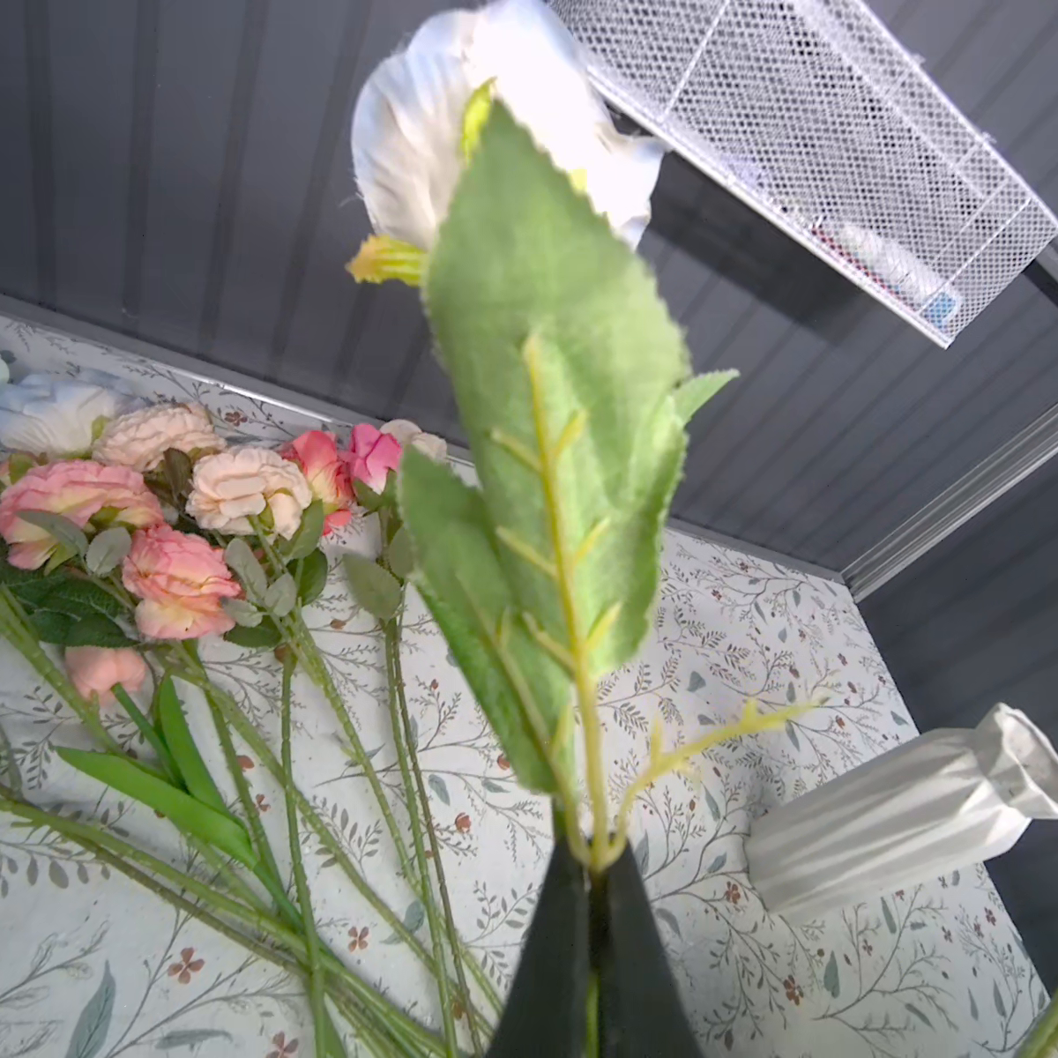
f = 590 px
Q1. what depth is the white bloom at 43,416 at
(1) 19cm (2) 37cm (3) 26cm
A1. 2

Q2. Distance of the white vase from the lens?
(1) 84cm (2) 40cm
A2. 2

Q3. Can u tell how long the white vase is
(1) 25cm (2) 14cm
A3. 1

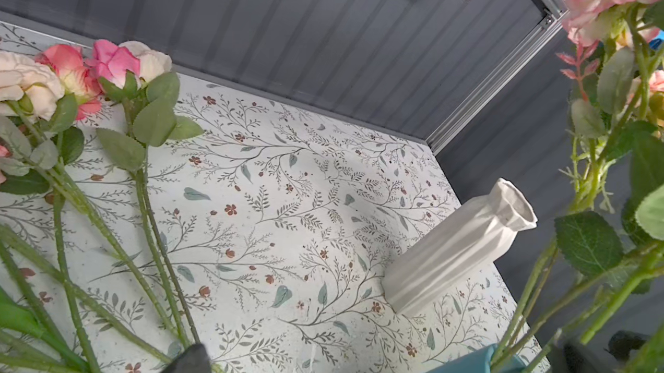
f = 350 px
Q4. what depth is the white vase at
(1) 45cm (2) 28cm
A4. 1

